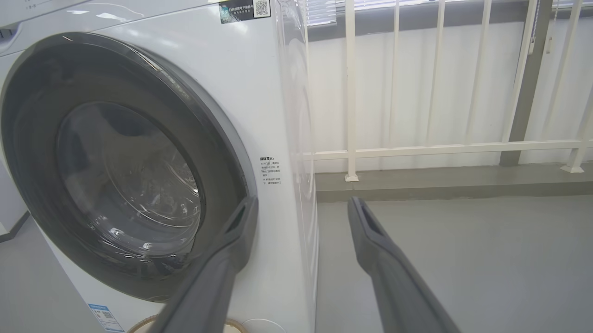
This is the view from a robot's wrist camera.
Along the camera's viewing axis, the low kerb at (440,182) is 1096 mm out.
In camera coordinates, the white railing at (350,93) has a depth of 1027 mm.
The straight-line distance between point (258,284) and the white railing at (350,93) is 874 mm.
